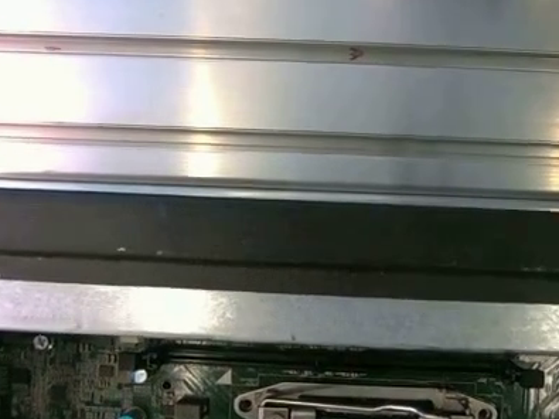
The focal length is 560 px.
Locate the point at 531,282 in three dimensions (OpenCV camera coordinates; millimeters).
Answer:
(32, 9, 69)

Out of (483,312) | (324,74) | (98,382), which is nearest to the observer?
(483,312)

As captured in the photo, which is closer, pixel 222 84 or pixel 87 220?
pixel 87 220

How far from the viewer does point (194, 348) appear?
0.728 feet

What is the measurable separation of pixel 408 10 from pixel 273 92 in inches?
2.74

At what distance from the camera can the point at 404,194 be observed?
9.74 inches

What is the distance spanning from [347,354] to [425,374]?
3.1 cm

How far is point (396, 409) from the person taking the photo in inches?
8.23

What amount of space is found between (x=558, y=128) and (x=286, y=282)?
0.213 m

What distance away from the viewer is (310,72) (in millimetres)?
253

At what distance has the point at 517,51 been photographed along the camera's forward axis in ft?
0.787

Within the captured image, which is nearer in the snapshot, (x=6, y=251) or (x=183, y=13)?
(x=6, y=251)

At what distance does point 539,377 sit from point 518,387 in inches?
0.45

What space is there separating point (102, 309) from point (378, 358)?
15.8cm

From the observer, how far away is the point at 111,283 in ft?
0.246

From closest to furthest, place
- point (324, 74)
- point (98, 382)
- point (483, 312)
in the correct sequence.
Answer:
point (483, 312), point (98, 382), point (324, 74)

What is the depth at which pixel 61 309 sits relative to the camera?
0.076 m

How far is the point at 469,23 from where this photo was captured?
243 millimetres

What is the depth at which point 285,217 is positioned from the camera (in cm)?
7.2

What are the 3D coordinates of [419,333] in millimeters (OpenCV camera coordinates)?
(18, 16, 70)

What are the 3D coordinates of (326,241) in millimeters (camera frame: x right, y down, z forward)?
(6, 4, 71)

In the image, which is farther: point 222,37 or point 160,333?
point 222,37
